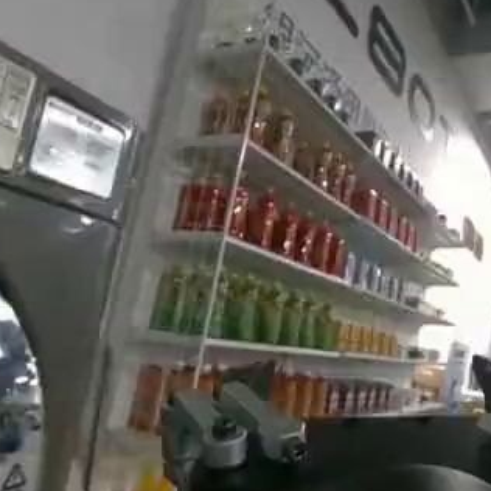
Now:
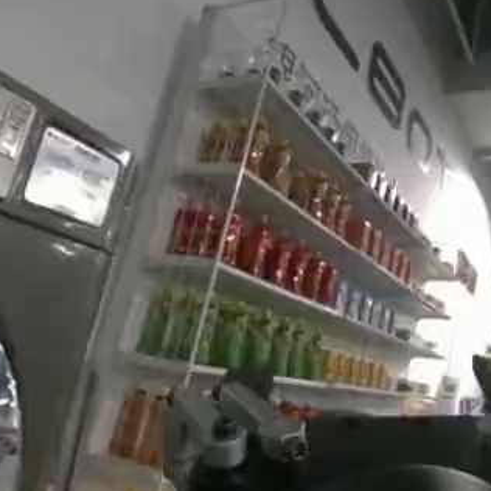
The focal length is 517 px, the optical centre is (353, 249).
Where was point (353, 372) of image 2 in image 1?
[364, 341]
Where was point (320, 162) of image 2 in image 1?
[324, 131]
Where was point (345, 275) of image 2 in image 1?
[353, 245]
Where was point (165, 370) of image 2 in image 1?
[179, 345]
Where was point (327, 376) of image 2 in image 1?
[338, 346]
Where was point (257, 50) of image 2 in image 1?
[254, 18]
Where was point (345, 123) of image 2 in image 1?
[347, 91]
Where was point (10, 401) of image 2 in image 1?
[30, 379]
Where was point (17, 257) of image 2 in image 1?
[27, 231]
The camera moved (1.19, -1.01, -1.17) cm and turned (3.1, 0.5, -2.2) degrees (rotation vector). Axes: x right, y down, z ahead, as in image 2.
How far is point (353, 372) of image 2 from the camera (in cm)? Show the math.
Match in image 1: (364, 341)
Lens distortion: small
Without the rotation = (364, 341) rotated by (-3.1, -0.5, 2.2) degrees = (355, 370)
Disparity in x = 355 - 353 = 2 px, too small to triangulate
Depth by eye ≈ 274.0 cm
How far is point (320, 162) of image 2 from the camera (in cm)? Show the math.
Match in image 1: (324, 131)
Lens distortion: small
Without the rotation = (324, 131) rotated by (-3.1, -0.5, 2.2) degrees = (324, 159)
Disparity in x = 324 - 320 = 4 px, too small to triangulate
Depth by eye ≈ 225.3 cm
